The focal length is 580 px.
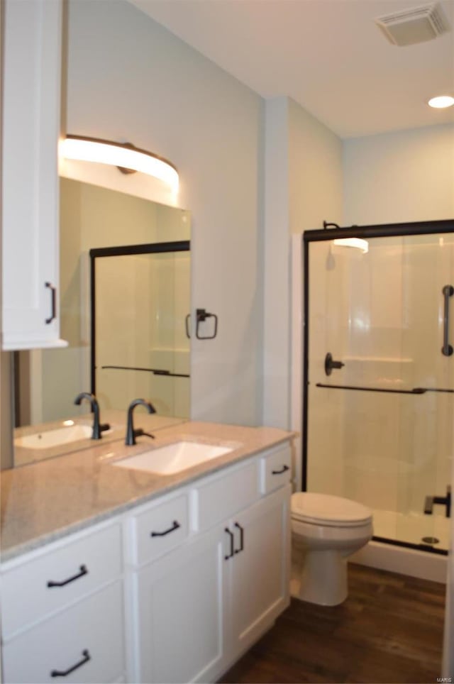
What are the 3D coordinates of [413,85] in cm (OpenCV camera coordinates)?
(97, -133, 301)

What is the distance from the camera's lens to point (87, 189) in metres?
2.10

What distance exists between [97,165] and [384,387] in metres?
2.23

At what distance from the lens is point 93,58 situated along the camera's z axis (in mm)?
2080

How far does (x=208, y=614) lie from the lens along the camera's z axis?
6.59ft

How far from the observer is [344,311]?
3.58 metres

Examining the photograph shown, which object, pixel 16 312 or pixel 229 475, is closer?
pixel 16 312

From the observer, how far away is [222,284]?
290cm

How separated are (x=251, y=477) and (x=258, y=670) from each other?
0.77 meters

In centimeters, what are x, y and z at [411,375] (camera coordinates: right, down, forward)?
(111, 20, 348)

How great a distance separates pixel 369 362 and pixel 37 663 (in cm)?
265

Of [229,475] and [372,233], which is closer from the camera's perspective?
[229,475]

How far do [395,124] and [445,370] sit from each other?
1575 mm

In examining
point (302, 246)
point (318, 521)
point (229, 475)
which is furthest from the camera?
point (302, 246)

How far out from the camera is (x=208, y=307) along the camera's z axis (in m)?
2.78

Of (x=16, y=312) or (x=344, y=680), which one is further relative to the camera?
(x=344, y=680)

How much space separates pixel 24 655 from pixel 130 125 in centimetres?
182

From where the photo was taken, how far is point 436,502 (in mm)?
2559

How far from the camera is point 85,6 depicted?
6.66 feet

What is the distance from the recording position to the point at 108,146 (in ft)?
6.89

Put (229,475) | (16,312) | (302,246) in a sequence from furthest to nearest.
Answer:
1. (302,246)
2. (229,475)
3. (16,312)

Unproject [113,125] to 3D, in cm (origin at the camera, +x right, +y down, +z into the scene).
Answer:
(-43, -81, 217)

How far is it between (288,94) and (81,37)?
1.43 metres
